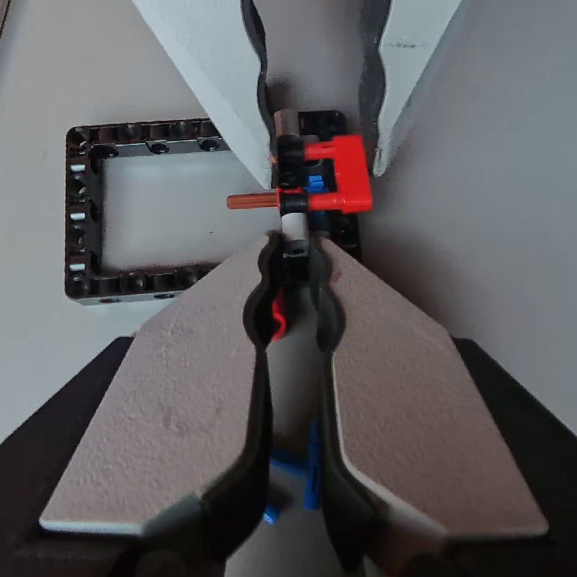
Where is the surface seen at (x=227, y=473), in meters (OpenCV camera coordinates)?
(-0.008, 0.026, 0.070)

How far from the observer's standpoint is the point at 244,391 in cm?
8.4

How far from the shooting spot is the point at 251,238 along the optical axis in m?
0.17

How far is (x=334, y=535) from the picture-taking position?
0.12 metres

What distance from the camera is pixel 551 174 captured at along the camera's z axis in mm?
173

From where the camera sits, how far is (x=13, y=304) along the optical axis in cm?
15.7

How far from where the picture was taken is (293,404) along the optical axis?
15.0 cm

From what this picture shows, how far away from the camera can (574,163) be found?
0.17 metres

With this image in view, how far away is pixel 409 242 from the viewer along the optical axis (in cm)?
16.5

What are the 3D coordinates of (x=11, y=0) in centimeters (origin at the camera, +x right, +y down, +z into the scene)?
(-10.0, -10.4, 18.8)

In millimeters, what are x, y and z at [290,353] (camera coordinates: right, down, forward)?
(1, 20, 155)

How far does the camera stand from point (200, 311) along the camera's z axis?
0.10 meters
